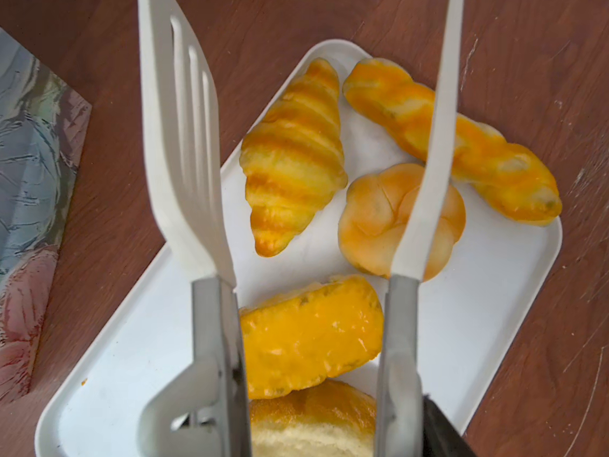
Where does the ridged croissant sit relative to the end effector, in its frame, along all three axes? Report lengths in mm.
18 left; 6 up; 180 forward
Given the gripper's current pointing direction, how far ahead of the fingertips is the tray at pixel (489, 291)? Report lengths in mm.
192
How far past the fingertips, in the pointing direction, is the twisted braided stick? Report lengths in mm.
208
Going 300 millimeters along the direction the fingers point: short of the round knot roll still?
Nope.
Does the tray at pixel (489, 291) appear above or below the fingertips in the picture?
Above.
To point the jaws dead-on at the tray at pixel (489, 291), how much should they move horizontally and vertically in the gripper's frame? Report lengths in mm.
146 right; 106 down
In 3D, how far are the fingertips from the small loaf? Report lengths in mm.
151
